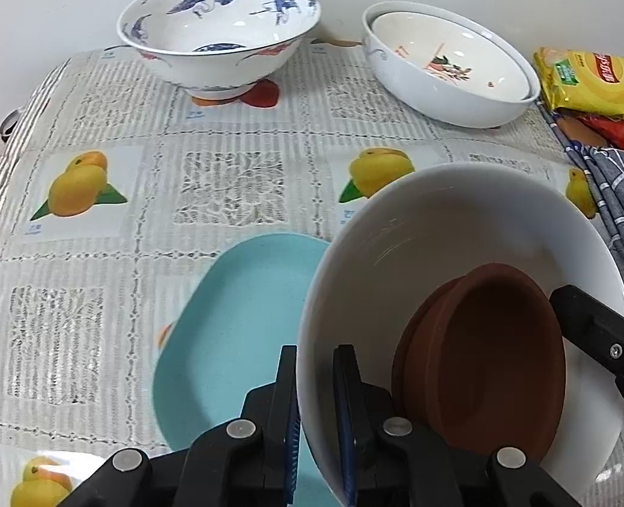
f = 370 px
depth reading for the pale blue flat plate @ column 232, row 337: 20.1 cm
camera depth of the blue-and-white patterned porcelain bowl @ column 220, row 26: 33.3 cm
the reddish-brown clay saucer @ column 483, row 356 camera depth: 11.5 cm
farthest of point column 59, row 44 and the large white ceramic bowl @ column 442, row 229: point column 59, row 44
